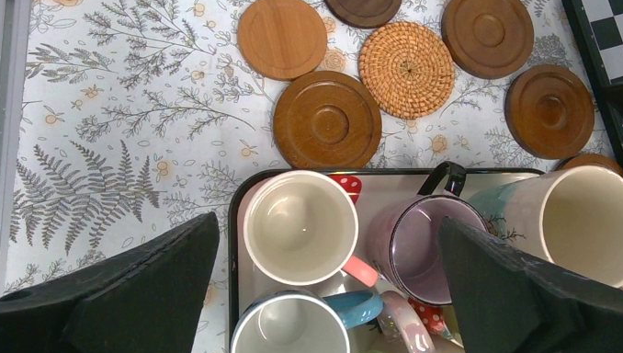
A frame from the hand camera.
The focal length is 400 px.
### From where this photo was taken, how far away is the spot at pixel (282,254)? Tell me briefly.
Looks like 357 mm.

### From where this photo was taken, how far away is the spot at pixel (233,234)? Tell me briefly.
Looks like 372 mm.

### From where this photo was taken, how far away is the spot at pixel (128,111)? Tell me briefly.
Looks like 382 mm.

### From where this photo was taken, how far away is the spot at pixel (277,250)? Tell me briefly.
Looks like 357 mm.

